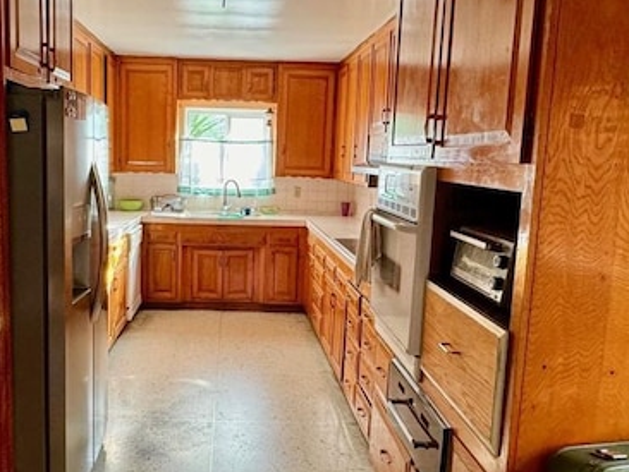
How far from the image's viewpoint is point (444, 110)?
180 cm

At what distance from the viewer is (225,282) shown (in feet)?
15.9

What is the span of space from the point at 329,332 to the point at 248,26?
7.12ft

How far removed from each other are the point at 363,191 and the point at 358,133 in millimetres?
1000

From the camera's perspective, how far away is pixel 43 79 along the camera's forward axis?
7.13 ft

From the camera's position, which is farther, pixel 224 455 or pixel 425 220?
pixel 224 455

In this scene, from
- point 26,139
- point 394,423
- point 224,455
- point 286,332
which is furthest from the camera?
point 286,332

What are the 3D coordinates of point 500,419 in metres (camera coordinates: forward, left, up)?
(1.43, -0.45, -0.45)

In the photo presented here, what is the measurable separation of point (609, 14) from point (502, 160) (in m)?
0.38

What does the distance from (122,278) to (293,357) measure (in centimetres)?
140

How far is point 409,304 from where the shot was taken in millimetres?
1938

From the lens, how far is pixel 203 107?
4982mm

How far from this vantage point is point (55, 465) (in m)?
1.98

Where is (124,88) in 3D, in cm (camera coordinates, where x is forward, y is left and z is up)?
(476, 174, 135)

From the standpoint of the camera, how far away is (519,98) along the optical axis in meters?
1.35

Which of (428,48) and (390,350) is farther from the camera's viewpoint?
(390,350)

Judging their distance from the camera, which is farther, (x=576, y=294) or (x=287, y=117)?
(x=287, y=117)

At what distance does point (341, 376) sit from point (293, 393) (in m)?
0.32

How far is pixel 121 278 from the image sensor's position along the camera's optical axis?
3.90m

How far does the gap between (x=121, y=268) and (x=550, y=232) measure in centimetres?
322

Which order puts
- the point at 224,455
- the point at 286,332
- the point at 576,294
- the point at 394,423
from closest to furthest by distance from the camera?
the point at 576,294 → the point at 394,423 → the point at 224,455 → the point at 286,332

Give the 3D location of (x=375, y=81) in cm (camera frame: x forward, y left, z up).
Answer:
(381, -40, 106)

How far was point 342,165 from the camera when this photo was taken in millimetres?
4808
